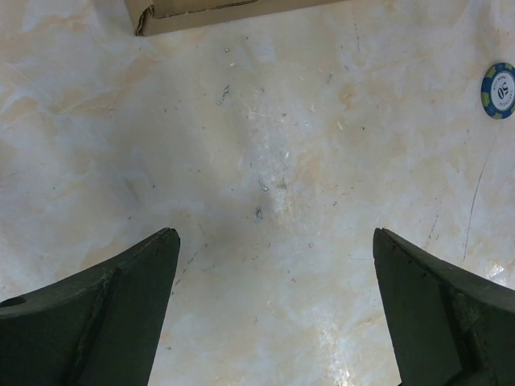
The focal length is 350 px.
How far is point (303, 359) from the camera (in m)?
0.214
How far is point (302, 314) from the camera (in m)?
0.209
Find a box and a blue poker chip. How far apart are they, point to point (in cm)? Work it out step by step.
Box: at (158, 16), depth ≈ 13.0 cm
Blue poker chip: at (502, 86), depth ≈ 25.3 cm
Offset in the image plane ≈ 21.1 cm
Depth offset = 25.3 − 13.0 = 12.3 cm
Total distance = √(offset in the image plane² + depth offset²) = √(21.1² + 12.3²) = 24.4 cm
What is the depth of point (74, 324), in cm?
7.3
